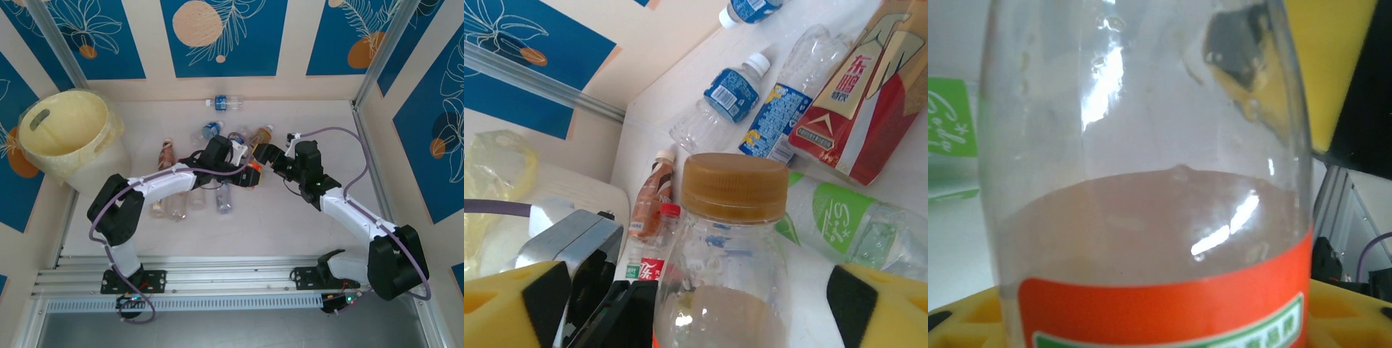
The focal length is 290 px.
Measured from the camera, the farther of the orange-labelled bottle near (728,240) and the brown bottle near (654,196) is the brown bottle.
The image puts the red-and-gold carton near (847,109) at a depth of 207 millimeters.
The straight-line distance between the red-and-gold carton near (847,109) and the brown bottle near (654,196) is 316 millimeters.
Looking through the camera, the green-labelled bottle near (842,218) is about 196 millimeters away.
